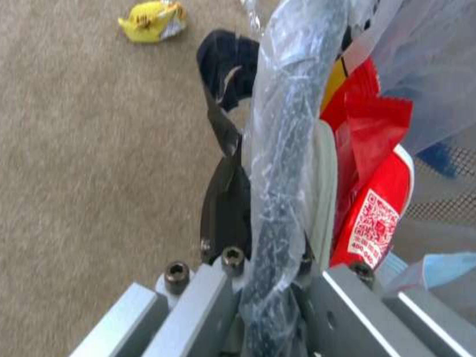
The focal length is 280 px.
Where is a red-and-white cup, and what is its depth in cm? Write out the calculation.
Location: (377, 216)
Edges: (355, 200), (399, 220)
Size in the image = sqrt((399 - 355)**2 + (220 - 200)**2) = 48 px
Physical size ~ 2.7 cm
Distance from the camera = focal length * physical size / size in the image = 280 * 2.7 / 48 = 15.8 cm
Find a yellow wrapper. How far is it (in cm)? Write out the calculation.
Location: (151, 22)
Edges: (121, 30), (185, 12)
Size in the image = sqrt((185 - 121)**2 + (30 - 12)**2) = 66 px
Physical size ~ 9.4 cm
Distance from the camera = focal length * physical size / size in the image = 280 * 9.4 / 66 = 39.9 cm
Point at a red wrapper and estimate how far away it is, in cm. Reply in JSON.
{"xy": [371, 131], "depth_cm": 15.3}
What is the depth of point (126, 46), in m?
0.420
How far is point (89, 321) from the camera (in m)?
0.305
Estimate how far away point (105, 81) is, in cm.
39.7
